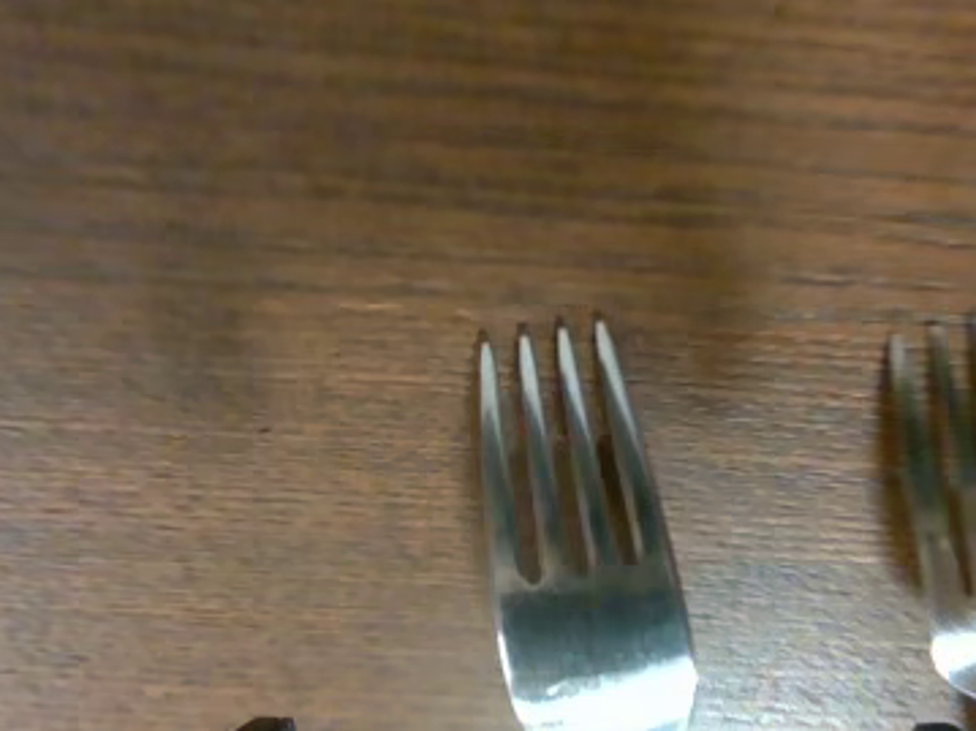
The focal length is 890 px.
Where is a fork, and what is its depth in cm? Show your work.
Position in the image: (591, 620)
Opposite edges: (501, 646), (686, 613)
Size in the image = sqrt((686 - 501)^2 + (646 - 613)^2) = 188 px
True size ≈ 2.5 cm
Distance = focal length * true size / size in the image = 890 * 2.5 / 188 = 11.8 cm
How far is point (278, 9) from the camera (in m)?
0.115
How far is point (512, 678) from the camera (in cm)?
12.1
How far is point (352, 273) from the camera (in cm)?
12.3
